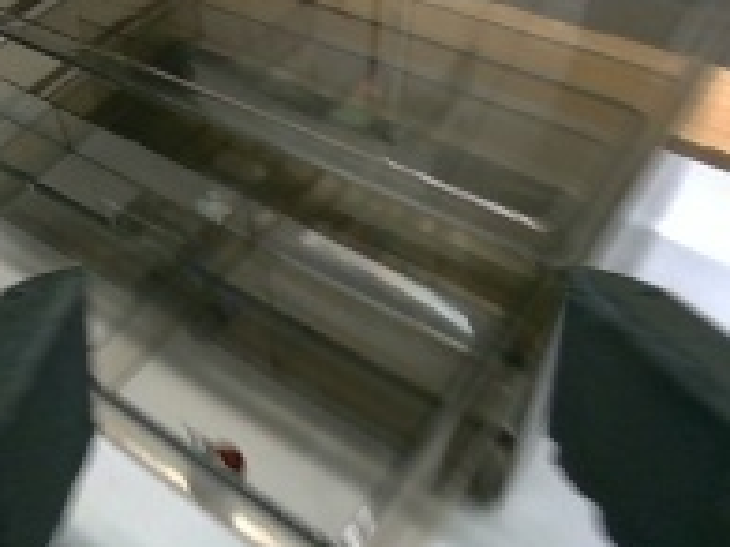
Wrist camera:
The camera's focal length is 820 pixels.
pixel column 473, row 451 z distance from camera = 7 inches
pixel column 20, row 305 camera range = 3 inches
pixel column 436, row 391 z-depth = 9 inches
pixel column 327, row 185 → pixel column 473, row 451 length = 3 inches
